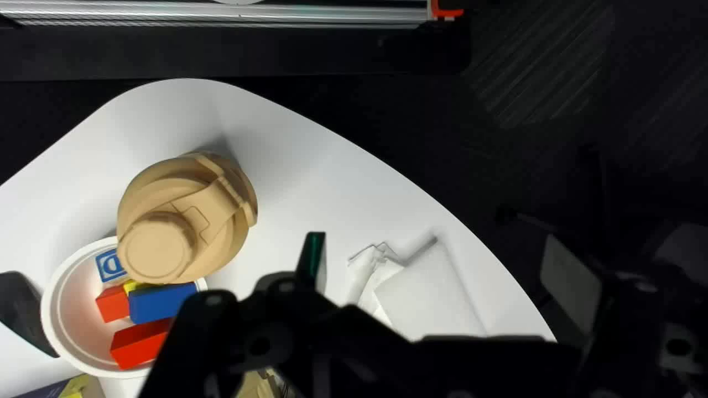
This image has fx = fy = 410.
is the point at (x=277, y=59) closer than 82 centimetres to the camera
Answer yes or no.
yes

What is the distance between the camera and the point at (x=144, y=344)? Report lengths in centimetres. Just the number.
42

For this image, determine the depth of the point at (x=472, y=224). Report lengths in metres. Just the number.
1.48

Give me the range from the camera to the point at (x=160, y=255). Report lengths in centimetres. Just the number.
23

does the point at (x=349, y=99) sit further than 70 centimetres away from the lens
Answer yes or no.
yes

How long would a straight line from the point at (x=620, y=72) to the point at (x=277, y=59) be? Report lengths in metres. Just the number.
1.55

